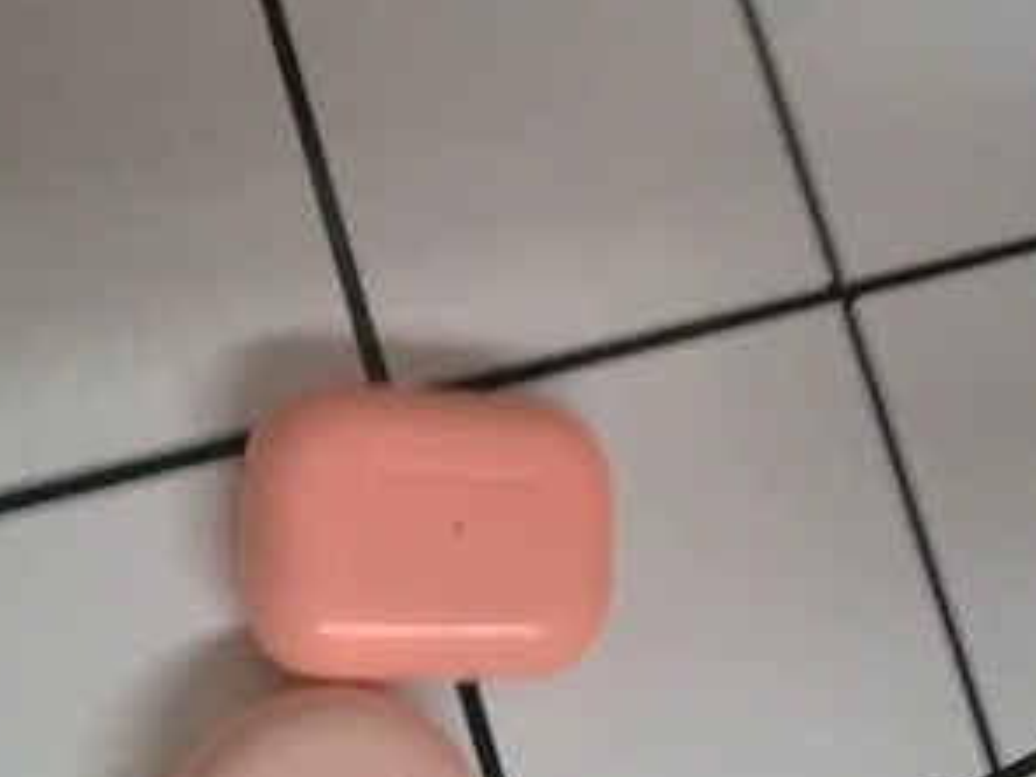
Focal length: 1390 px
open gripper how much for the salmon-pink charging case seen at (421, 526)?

2.3 inches wide.

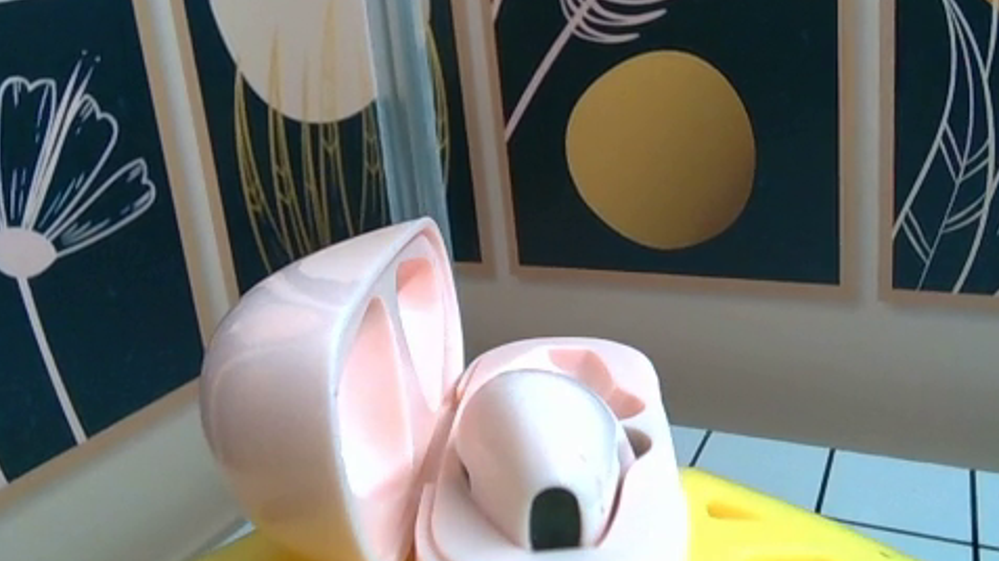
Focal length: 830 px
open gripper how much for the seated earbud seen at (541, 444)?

0.6 inches wide.

